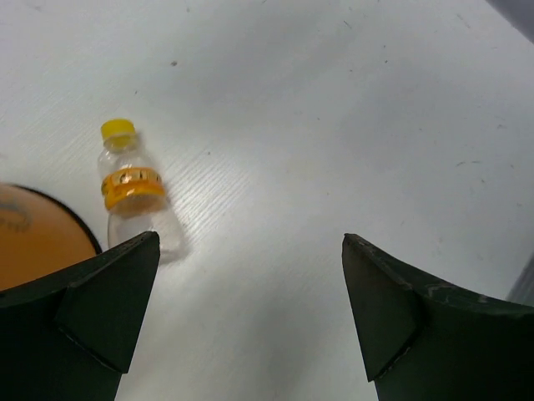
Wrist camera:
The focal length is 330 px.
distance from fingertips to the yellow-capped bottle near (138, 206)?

7.5in

